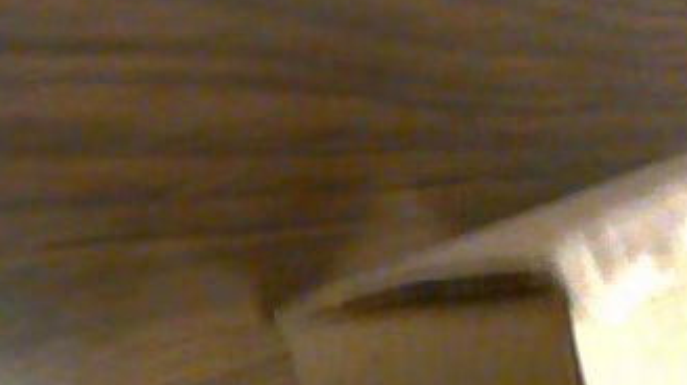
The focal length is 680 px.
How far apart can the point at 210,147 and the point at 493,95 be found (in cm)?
6.0

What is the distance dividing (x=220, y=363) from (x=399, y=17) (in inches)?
2.44

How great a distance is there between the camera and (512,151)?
0.463 feet

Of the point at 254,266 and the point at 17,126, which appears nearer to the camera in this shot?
the point at 17,126

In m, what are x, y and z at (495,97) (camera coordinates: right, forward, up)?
(0.028, 0.129, 0.017)

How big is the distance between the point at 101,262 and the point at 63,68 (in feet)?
0.088

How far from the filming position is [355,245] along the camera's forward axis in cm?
12.1

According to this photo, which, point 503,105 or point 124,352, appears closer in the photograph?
point 124,352

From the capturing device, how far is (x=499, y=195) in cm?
14.5

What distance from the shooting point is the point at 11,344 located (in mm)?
83

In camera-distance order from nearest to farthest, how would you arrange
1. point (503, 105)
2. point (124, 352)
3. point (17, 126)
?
1. point (17, 126)
2. point (124, 352)
3. point (503, 105)

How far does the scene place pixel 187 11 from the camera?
8.1 centimetres

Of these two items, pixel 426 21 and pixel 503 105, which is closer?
pixel 426 21

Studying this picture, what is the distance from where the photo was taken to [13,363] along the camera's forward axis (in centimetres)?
8.5

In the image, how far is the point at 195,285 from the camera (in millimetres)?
100

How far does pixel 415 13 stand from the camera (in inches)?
4.19

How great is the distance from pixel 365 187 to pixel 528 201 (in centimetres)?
5.4

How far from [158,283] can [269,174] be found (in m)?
0.023

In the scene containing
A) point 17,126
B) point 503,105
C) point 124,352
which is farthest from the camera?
point 503,105

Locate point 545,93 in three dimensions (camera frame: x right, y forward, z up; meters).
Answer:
(0.040, 0.140, 0.020)

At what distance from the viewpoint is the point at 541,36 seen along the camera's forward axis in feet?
0.427

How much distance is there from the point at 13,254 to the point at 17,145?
14 millimetres

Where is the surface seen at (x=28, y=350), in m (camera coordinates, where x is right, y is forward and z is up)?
(-0.042, 0.085, -0.021)
